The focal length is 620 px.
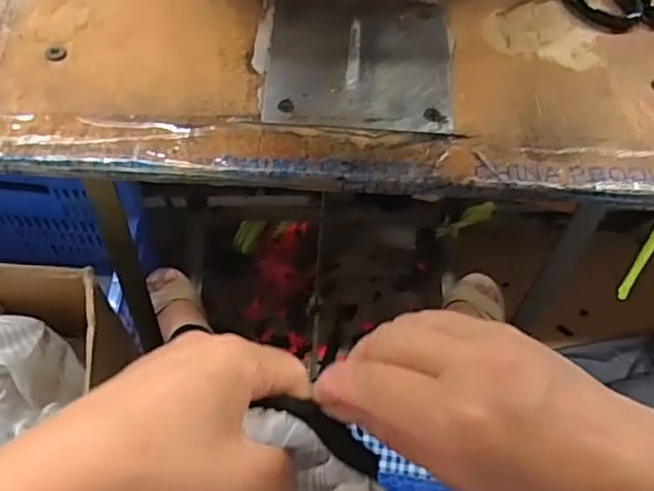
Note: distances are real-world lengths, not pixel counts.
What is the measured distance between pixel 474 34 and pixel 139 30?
0.244 meters

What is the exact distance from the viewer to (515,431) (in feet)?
0.712

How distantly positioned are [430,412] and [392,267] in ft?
3.267

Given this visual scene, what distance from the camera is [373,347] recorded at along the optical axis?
25.1cm

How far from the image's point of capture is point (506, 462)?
219 millimetres

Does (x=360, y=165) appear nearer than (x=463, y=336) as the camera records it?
No

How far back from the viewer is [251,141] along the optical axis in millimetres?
395

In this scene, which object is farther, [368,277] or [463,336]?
[368,277]

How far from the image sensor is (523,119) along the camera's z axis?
42.0 cm

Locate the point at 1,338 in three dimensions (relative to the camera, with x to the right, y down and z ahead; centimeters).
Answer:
(-27.4, 7.8, 51.7)

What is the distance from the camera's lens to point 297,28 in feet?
1.493

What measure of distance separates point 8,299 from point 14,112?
21.7 centimetres

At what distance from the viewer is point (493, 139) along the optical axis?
1.344 ft

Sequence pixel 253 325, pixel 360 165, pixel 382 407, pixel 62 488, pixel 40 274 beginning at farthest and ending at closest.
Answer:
pixel 253 325 > pixel 40 274 > pixel 360 165 > pixel 382 407 > pixel 62 488

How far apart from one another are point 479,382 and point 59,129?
0.308 metres

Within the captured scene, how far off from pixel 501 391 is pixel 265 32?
1.071 ft

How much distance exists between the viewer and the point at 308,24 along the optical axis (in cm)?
45.8

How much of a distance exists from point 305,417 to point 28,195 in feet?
2.818

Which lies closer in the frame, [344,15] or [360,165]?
[360,165]

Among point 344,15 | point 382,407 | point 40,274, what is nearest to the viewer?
point 382,407

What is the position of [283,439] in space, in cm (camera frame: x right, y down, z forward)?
(-1.9, 8.2, 25.9)

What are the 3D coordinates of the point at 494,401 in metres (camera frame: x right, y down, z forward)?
(0.060, 0.055, 0.218)

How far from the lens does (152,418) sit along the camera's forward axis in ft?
0.738
